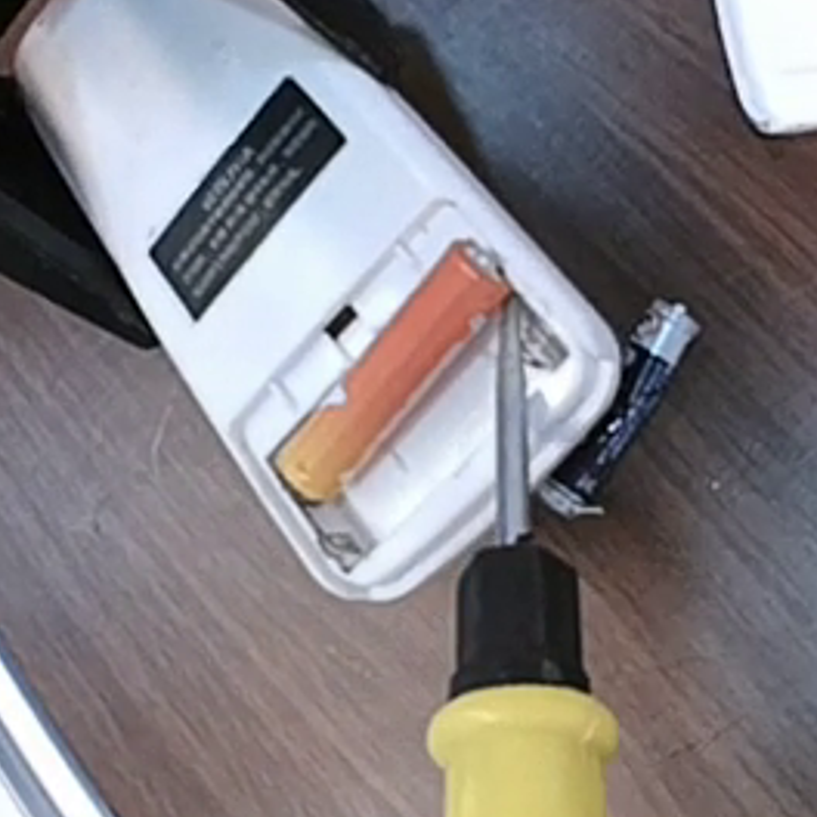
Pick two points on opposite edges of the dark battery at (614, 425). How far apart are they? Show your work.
Actual span ≈ 4.2 cm
Opposite edges: (563, 514), (683, 308)
Apparent span = sqrt((683 - 563)^2 + (514 - 308)^2) = 238 px
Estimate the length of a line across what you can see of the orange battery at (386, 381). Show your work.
Actual span ≈ 4.2 cm
Opposite edges: (294, 489), (486, 266)
Apparent span = sqrt((486 - 294)^2 + (489 - 266)^2) = 294 px
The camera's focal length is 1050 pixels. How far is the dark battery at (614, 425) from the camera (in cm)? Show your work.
Depth = focal length * actual span / apparent span = 1050 * 4.2 / 238 = 18.5 cm
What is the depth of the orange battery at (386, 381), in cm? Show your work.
Depth = focal length * actual span / apparent span = 1050 * 4.2 / 294 = 15.0 cm
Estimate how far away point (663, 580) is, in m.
0.185
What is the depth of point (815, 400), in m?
0.185
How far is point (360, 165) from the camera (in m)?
0.145
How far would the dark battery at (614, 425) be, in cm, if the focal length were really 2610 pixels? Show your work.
Depth = focal length * actual span / apparent span = 2610 * 4.2 / 238 = 46.1 cm
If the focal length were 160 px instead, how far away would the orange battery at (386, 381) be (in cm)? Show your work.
Depth = focal length * actual span / apparent span = 160 * 4.2 / 294 = 2.3 cm
